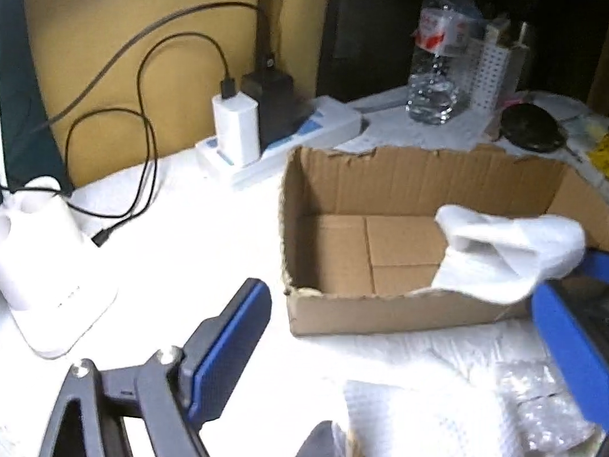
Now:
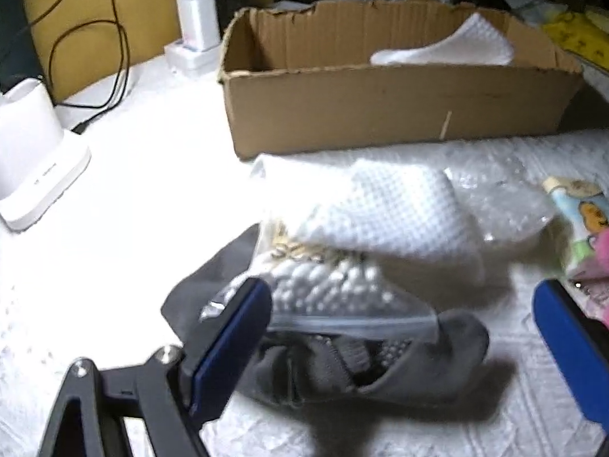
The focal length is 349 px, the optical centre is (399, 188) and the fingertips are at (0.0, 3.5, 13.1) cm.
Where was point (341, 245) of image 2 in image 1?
out of view
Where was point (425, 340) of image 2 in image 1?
out of view
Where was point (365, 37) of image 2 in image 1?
[423, 184]
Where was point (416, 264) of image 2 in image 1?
out of view
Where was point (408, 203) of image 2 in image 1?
[476, 436]
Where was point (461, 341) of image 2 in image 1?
out of view
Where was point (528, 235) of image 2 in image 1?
[568, 447]
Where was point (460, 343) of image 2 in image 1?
out of view
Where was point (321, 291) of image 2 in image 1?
out of view
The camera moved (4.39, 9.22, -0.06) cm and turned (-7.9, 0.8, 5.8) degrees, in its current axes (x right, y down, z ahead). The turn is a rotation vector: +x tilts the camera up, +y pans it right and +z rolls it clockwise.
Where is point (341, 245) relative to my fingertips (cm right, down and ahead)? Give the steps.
In image 1: out of view, so can't triangulate
Estimated depth ≈ 12.2 cm
Right of the camera = (x - centre x) · depth / focal length = (341 - 399) · 12.2 / 349 = -2.0 cm
Down from the camera = (y - centre y) · depth / focal length = (245 - 188) · 12.2 / 349 = 2.0 cm
From the fingertips = (right, down, depth) - fingertips = (-2.0, 2.0, 12.2) - (0.0, 3.5, 13.1) = (-2.0, -1.5, -0.9) cm
Between the fingers? maybe
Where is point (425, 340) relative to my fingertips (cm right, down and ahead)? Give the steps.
In image 1: out of view, so can't triangulate
Estimated depth ≈ 11.9 cm
Right of the camera ≈ 1.0 cm
Down from the camera ≈ 5.5 cm
From the fingertips = (right, down, depth) - fingertips = (1.0, 5.5, 11.9) - (0.0, 3.5, 13.1) = (1.0, 2.0, -1.2) cm
Between the fingers? maybe
